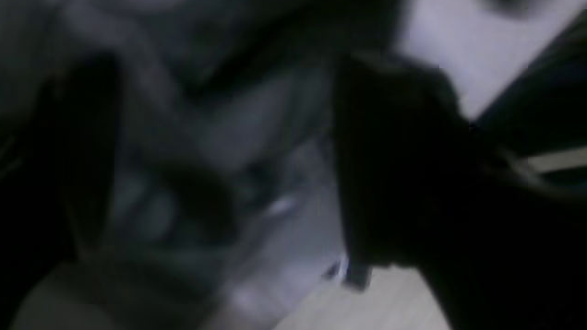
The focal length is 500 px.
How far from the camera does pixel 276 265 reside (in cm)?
24.8

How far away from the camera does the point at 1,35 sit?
20.0cm

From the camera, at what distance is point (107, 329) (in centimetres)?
20.8

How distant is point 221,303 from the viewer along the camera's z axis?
0.23 metres

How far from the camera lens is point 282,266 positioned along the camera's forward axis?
0.821 ft

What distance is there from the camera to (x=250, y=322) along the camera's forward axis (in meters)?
0.24
